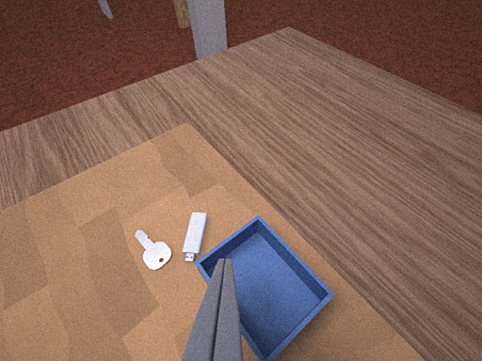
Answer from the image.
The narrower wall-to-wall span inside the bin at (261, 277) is 5.6 centimetres.
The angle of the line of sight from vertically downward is 37°.
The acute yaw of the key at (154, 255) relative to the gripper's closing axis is 44°.
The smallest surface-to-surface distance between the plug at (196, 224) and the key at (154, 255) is 0.9 centimetres.
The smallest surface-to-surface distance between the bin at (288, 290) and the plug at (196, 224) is 1.0 centimetres.
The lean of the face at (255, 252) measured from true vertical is 90°.
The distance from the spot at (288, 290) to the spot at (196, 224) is 9.4 centimetres.
